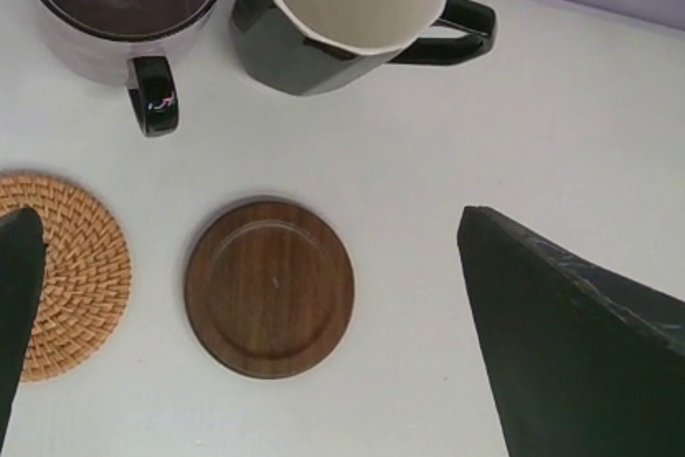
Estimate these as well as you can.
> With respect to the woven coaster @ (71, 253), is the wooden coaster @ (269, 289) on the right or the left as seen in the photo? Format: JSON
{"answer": "right"}
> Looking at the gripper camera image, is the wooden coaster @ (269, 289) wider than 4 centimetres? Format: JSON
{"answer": true}
